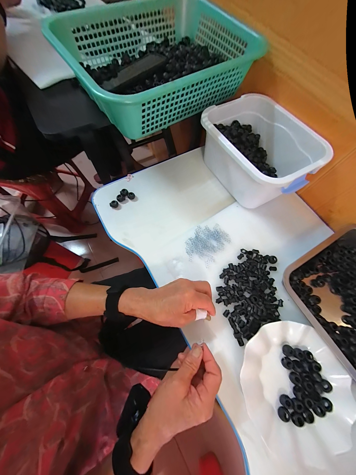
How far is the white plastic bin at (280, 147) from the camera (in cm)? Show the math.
Edges: (215, 105), (297, 191)
Real span: about 28.6 cm
Span in the image = sqrt((297 - 215)^2 + (191 - 105)^2) = 119 px
Focal length: about 170 px
Distance = focal length * real span / span in the image = 170 * 28.6 / 119 = 40.9 cm
